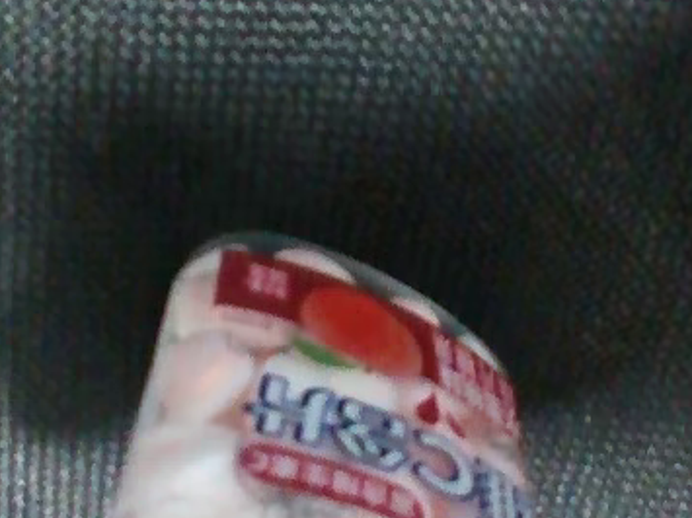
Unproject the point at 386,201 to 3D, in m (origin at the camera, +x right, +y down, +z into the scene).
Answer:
(0.005, -0.007, 0.137)

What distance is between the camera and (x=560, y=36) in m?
0.127

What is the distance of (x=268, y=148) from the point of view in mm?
134

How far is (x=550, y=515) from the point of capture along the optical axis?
160 mm

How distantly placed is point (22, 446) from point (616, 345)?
7.8cm

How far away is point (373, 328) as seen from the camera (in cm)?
11.4

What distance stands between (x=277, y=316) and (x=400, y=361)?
0.48 inches

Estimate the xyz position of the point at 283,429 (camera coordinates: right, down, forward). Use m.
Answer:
(-0.005, 0.014, 0.101)

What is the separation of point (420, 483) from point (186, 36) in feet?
0.184

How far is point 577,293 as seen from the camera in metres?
0.143

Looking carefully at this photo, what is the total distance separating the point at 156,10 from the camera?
4.99 inches

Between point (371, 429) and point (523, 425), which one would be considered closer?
point (371, 429)

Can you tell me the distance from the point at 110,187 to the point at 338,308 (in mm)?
38

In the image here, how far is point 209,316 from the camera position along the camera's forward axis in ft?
0.372

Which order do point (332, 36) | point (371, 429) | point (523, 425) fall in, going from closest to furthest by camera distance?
point (371, 429), point (332, 36), point (523, 425)

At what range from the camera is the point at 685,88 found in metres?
0.129

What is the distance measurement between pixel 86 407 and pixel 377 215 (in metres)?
0.047

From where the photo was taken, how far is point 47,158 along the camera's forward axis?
13.6 cm

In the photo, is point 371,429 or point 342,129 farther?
point 342,129

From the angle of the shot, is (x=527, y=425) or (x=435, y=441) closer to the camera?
(x=435, y=441)

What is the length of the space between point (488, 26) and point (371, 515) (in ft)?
0.184

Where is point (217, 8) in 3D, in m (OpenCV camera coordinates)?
(-0.014, -0.027, 0.127)

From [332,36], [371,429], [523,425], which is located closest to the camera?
[371,429]
